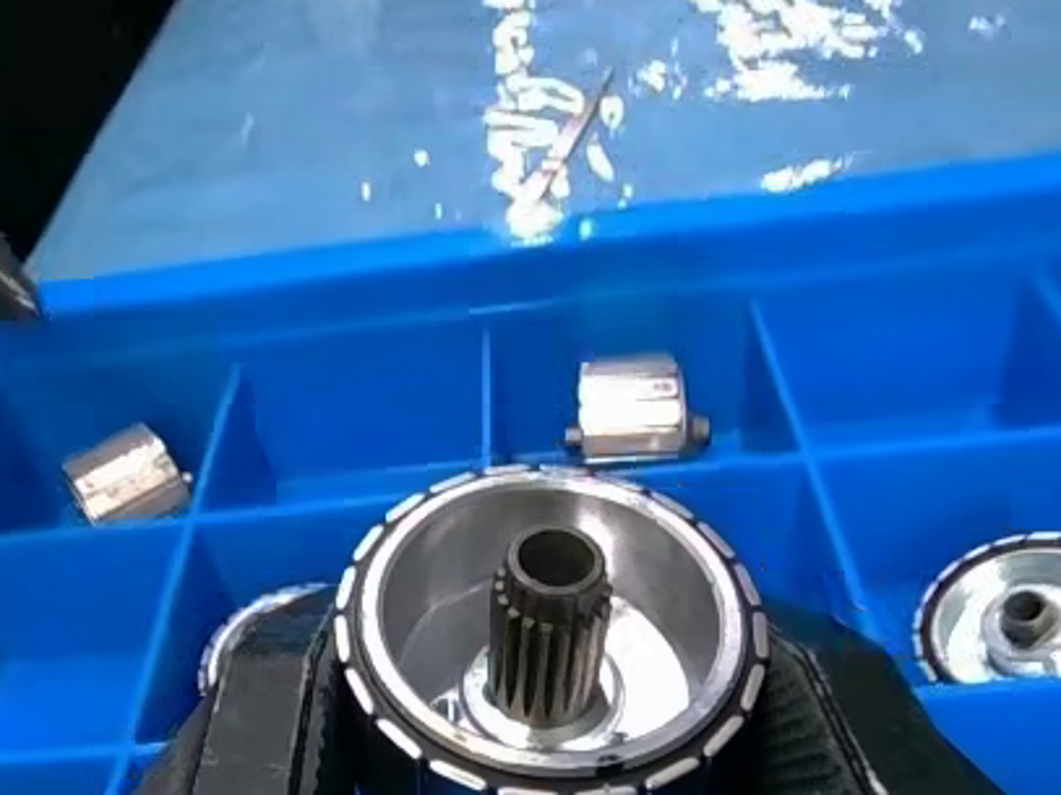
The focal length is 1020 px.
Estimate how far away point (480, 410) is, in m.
0.21
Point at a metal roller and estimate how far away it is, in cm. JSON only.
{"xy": [551, 639], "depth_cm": 7.6}
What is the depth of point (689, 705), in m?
0.08
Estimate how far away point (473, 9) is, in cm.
46.7
